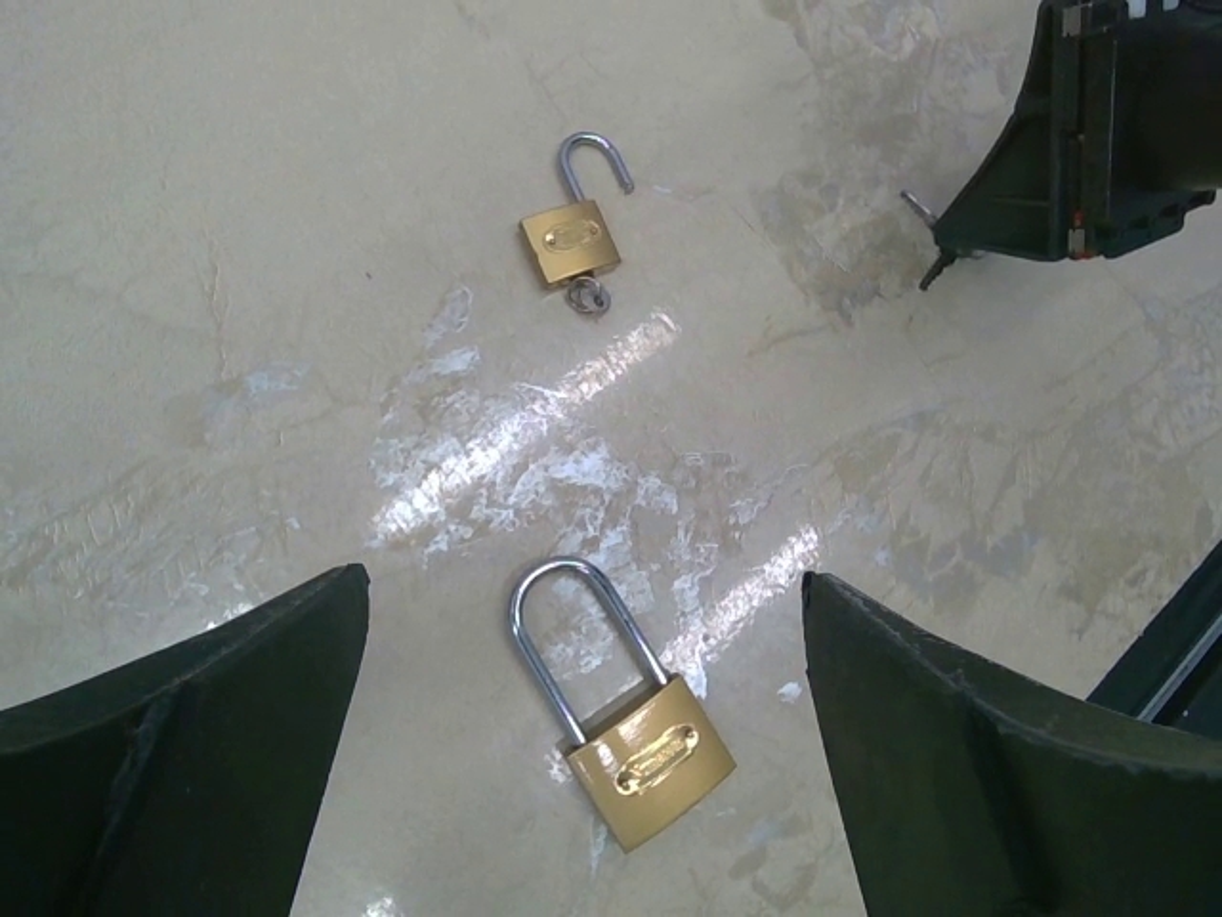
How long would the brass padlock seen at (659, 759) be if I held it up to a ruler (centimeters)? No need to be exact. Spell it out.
eleven centimetres
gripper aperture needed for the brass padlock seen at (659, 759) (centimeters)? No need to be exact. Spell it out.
five centimetres
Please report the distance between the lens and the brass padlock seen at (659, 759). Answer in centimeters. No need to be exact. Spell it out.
twenty-nine centimetres
